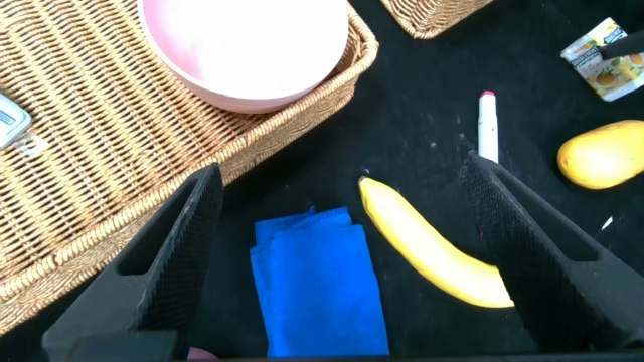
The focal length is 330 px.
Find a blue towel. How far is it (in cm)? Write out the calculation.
Position in the image: (316, 283)
Endpoints: (259, 299), (375, 279)
Apparent size = √((375 − 259)² + (299 − 279)²) = 118 px
Actual size ≈ 9.1 cm
Distance from the camera = focal length × actual size ÷ apparent size = 330 × 9.1 ÷ 118 = 25.4 cm
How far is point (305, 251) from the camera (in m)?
0.237
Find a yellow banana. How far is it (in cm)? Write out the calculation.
Position in the image: (468, 278)
Endpoints: (361, 197), (505, 306)
Apparent size = √((505 − 361)² + (306 − 197)²) = 181 px
Actual size ≈ 15.1 cm
Distance from the camera = focal length × actual size ÷ apparent size = 330 × 15.1 ÷ 181 = 27.5 cm
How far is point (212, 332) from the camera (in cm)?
24.8
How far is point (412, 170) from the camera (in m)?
0.313
